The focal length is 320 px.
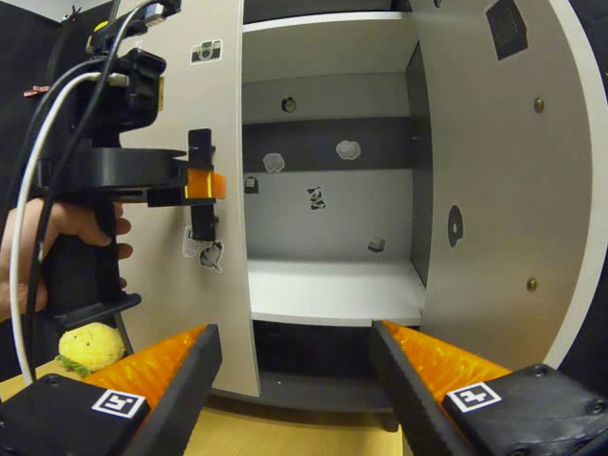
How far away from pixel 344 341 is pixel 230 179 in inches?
19.49

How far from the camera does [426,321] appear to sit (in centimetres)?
34.3

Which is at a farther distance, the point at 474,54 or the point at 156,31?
the point at 156,31

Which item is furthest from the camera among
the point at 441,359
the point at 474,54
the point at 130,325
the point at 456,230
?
the point at 130,325

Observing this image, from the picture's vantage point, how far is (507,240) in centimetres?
15.5

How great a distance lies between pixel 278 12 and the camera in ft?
1.757

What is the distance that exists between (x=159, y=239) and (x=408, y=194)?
1.576 feet

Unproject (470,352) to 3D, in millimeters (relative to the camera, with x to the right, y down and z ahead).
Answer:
(129, 114, 196)

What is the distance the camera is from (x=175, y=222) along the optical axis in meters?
0.388

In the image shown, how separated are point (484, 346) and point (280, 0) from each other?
0.719 m

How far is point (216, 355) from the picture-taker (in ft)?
0.487

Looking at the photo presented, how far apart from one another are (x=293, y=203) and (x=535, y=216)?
0.563 m

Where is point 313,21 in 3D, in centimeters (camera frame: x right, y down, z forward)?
(1.7, -32.4, 33.6)

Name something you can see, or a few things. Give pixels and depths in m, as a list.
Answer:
- handle (202, 221): 0.340 m
- yellow plush toy (89, 346): 0.580 m

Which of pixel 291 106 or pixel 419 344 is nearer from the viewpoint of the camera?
pixel 419 344

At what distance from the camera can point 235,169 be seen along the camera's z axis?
353mm

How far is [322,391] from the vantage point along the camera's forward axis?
0.487 meters

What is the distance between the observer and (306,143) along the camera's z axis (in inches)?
24.66
